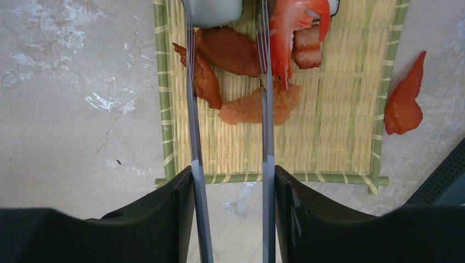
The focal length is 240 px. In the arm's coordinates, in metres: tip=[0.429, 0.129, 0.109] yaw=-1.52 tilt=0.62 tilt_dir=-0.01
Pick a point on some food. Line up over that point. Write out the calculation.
Food: pixel (402, 112)
Where the gripper would land: (230, 144)
Offset right in the picture ≈ 0.160 m
Offset up in the picture ≈ 0.032 m
Picture right, in the arm's axes = (cos(yaw), sin(yaw)) = (cos(-1.52), sin(-1.52)) = (0.051, -0.999)
Picture up, in the arm's axes = (-sin(yaw), cos(yaw)) = (0.999, 0.051)
Move = offset right × picture right + offset up × picture up = 0.160 × (0.051, -0.999) + 0.032 × (0.999, 0.051) = (0.040, -0.158) m
Goal = tip + move = (0.429, 0.129) + (0.040, -0.158) = (0.469, -0.029) m
Length of the move = √(0.040² + (-0.158)²) = 0.163 m
Lined up before the move (within 0.02 m)? 0.163 ≥ 0.02, so no
